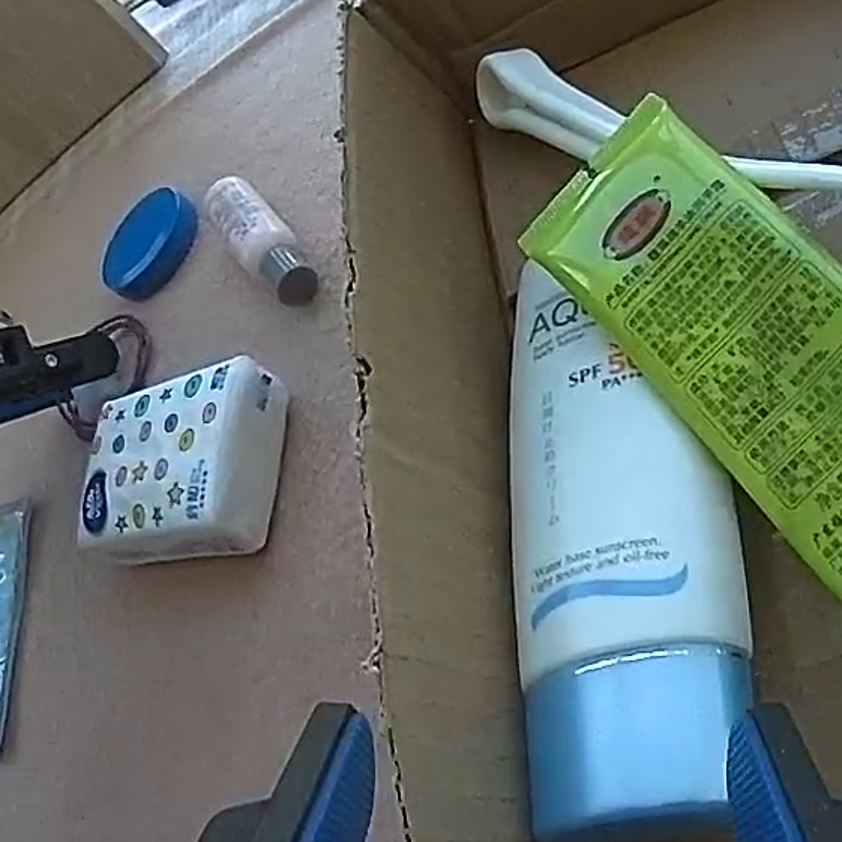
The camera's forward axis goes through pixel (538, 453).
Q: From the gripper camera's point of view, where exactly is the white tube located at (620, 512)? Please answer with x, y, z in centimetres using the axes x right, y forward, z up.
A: (1.4, 17.2, -0.4)
